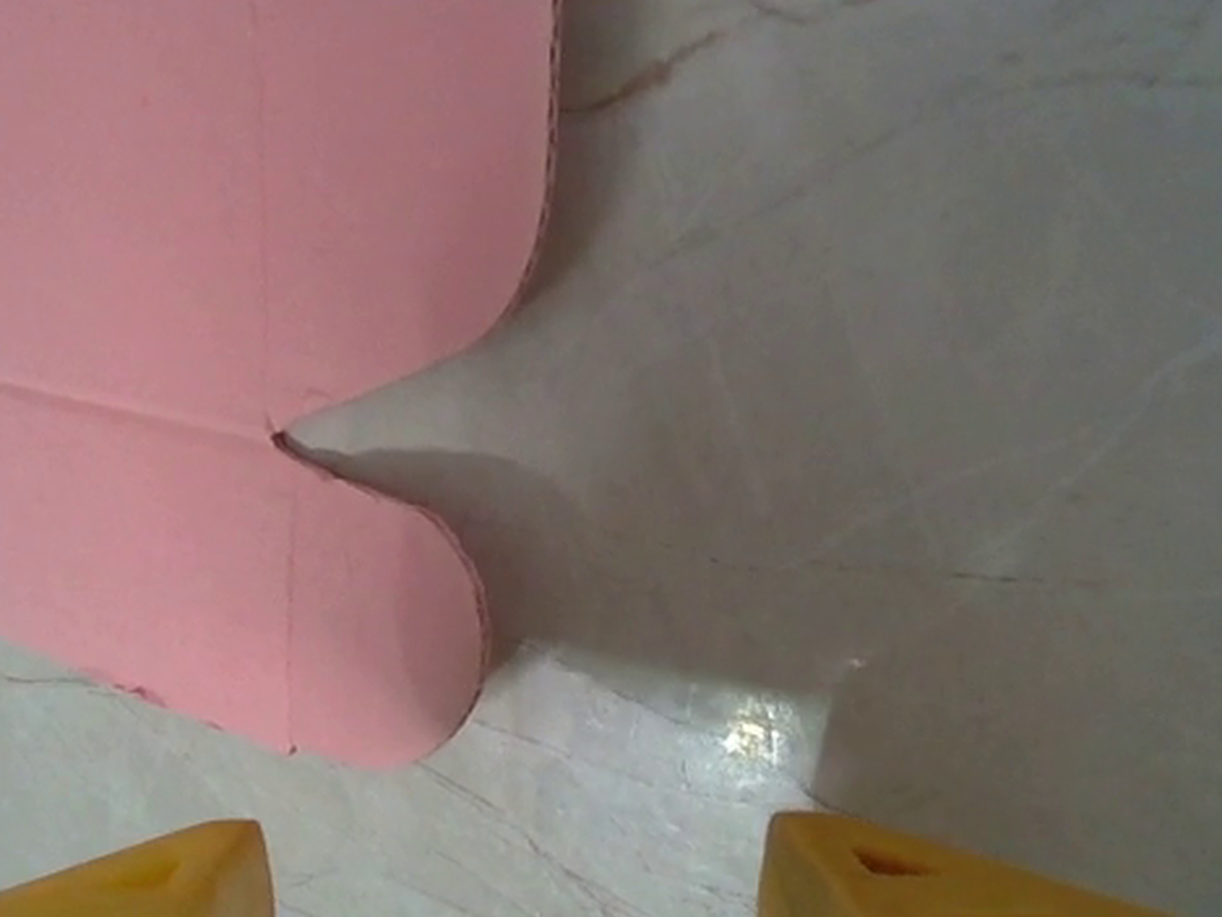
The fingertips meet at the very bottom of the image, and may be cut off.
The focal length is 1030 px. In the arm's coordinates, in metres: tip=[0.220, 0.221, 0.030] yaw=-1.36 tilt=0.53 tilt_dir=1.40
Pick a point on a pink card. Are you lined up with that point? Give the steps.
Pink card: at (87, 170)
Where the gripper would land: (597, 772)
Gap right in the picture: about -0.064 m
Gap up in the picture: about 0.064 m
Picture right, in the arm's axes = (cos(yaw), sin(yaw)) = (cos(-1.36), sin(-1.36)) = (0.209, -0.978)
Picture up, in the arm's axes = (-sin(yaw), cos(yaw)) = (0.978, 0.209)
Move = gap right * picture right + gap up * picture up = -0.064 * (0.209, -0.978) + 0.064 * (0.978, 0.209) = (0.049, 0.076) m
Goal = tip + move = (0.220, 0.221) + (0.049, 0.076) = (0.269, 0.297) m
Length of the move = sqrt(0.049^2 + 0.076^2) = 0.090 m
Lined up (within 0.02 m)? 0.090 >= 0.02, so no
